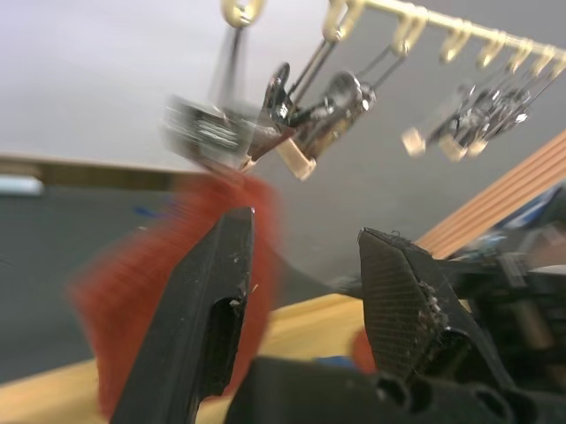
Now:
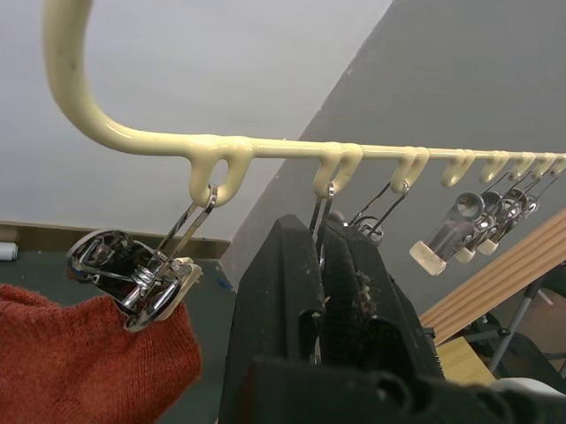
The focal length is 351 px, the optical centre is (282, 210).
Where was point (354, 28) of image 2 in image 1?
out of view
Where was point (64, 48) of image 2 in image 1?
out of view
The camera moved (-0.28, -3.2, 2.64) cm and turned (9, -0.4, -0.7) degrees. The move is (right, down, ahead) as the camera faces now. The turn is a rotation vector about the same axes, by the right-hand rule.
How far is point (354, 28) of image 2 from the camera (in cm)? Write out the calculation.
Match in image 1: out of view, so can't triangulate
Depth ≈ 90.4 cm
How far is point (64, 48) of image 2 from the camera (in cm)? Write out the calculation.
Match in image 1: out of view, so can't triangulate
Depth ≈ 6.2 cm
